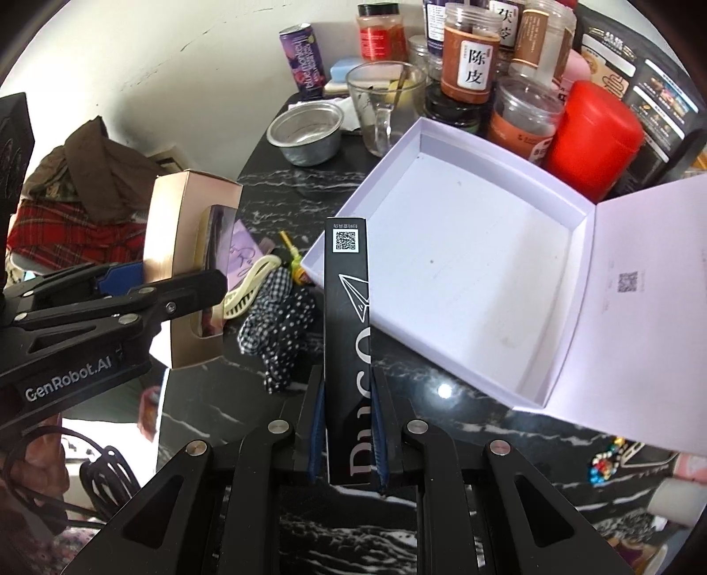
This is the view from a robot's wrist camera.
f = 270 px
Judging by eye, the cream hair clip @ x=248, y=288 is 9.5 inches from the camera.
The vector from the cream hair clip @ x=248, y=288 to the long black box @ x=347, y=319 has a length of 6.5 inches.
Of the long black box @ x=347, y=319 and the open white box @ x=464, y=265, the camera is closer to the long black box.
